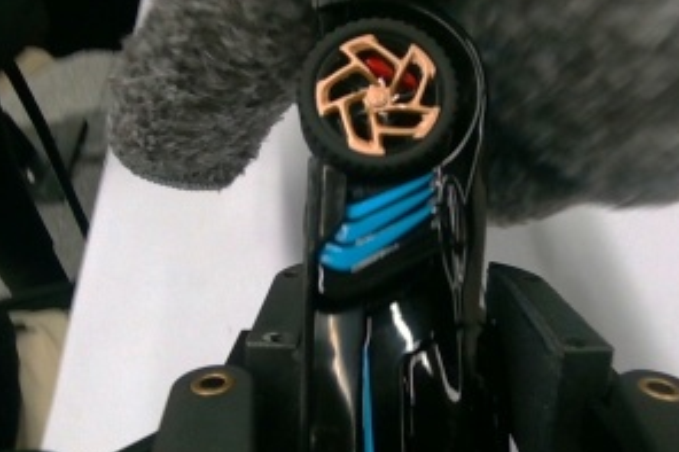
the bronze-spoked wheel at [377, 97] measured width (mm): 23
